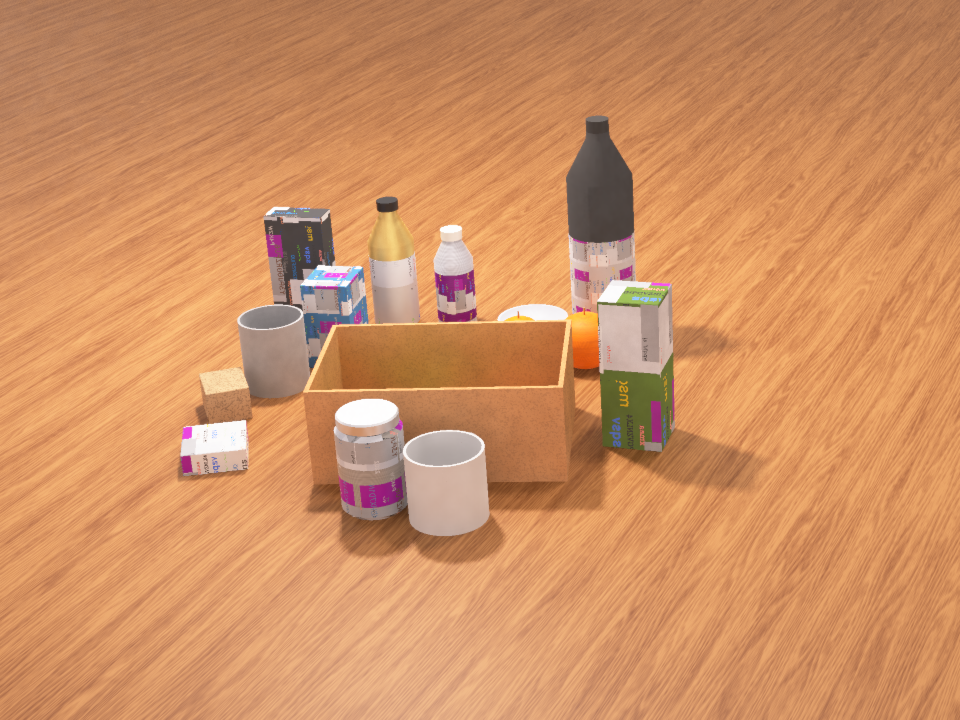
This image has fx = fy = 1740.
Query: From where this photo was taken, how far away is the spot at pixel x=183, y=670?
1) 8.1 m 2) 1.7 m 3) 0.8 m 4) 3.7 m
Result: 2
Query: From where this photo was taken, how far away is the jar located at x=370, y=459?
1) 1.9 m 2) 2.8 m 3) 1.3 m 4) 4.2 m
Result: 1
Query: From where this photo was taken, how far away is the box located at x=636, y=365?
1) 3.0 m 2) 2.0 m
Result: 2
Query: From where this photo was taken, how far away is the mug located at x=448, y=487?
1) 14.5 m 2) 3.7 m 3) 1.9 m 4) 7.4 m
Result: 3
